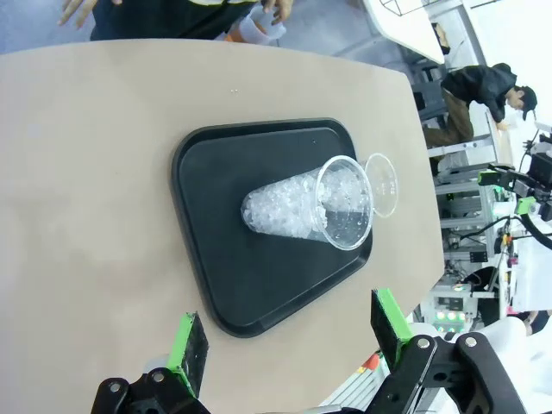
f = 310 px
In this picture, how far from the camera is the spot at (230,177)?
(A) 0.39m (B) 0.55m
A
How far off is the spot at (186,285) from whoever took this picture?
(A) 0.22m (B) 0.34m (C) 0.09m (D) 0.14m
B
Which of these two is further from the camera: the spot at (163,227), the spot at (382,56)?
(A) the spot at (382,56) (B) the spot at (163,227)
A
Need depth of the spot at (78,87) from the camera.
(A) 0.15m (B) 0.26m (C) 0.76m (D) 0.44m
B
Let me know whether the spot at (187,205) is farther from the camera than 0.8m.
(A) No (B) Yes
A
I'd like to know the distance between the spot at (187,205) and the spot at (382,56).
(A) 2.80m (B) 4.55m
A
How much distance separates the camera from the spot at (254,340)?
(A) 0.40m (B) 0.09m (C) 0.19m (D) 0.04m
A
